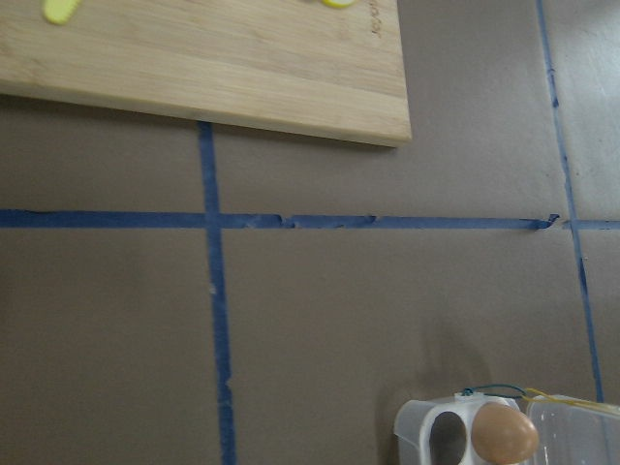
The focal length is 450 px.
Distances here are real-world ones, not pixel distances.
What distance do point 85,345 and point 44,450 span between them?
56 millimetres

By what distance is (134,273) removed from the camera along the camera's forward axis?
0.27m

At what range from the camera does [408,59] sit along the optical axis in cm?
40.1

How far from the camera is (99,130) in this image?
0.877 ft

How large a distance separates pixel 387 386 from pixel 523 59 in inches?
14.78

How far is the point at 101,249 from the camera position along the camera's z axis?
0.850ft

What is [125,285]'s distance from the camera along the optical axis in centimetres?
26.3

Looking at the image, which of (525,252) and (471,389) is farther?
(525,252)

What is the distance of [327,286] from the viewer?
0.33 m

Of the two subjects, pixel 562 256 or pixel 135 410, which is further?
pixel 562 256

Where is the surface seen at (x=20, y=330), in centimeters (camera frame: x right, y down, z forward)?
(-15.2, 5.0, 23.6)

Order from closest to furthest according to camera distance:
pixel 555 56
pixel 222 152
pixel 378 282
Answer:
pixel 222 152 < pixel 378 282 < pixel 555 56

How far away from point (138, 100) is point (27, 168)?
72 mm

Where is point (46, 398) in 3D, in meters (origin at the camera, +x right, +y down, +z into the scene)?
(-0.139, 0.087, 0.237)

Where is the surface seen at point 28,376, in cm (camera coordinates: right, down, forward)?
(-14.7, 7.4, 23.5)

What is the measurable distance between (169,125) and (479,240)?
0.929ft

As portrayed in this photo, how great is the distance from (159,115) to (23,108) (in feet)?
0.24

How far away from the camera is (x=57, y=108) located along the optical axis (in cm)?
25.9

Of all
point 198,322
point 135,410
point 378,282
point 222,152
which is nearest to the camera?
point 135,410

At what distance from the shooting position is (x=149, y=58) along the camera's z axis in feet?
0.90

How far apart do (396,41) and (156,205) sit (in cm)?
24.1

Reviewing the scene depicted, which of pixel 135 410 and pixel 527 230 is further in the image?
pixel 527 230

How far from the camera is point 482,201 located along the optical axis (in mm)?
421
